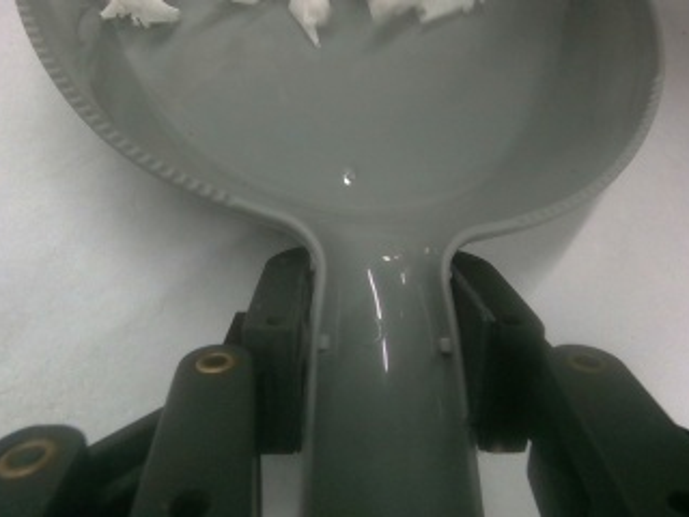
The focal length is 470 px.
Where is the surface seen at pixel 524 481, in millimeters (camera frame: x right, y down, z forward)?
(42, 53, 111)

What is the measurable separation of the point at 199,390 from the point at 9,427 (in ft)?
0.222

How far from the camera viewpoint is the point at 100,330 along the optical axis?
11.0 centimetres

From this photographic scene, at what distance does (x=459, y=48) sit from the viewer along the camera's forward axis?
0.164 meters

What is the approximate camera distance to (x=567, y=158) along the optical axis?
0.129 metres

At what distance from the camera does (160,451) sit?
53mm

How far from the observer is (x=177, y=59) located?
5.32 inches

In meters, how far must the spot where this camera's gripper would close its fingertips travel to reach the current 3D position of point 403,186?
0.033

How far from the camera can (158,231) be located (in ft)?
0.397

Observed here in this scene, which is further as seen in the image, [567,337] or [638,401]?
[567,337]

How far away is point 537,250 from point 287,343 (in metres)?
0.099

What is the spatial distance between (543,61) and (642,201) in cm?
5.9

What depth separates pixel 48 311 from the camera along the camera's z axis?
11.0cm

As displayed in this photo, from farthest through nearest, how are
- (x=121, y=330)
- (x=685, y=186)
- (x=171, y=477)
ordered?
(x=685, y=186) > (x=121, y=330) > (x=171, y=477)

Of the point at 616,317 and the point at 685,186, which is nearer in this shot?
the point at 616,317

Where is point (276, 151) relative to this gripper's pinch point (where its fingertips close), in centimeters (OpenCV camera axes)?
(-2.5, -3.7, 1.3)

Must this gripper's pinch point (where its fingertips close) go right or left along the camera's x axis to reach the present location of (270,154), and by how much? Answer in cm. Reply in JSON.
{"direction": "left", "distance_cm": 2.6}

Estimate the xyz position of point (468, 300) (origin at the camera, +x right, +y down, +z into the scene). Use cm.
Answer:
(2.2, 0.8, 8.6)

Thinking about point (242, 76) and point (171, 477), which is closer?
point (171, 477)

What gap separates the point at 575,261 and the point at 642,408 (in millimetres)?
94

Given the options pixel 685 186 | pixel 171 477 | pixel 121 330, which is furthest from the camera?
pixel 685 186

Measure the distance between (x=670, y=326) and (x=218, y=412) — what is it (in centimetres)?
14.7

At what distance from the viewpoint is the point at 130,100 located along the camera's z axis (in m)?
0.119

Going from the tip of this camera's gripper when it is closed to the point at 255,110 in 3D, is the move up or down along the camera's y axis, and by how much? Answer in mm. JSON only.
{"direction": "up", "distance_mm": 50}

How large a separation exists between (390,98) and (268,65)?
0.039m

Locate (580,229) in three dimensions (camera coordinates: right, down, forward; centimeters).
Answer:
(7.6, -0.9, 15.2)

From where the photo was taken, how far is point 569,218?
153 mm
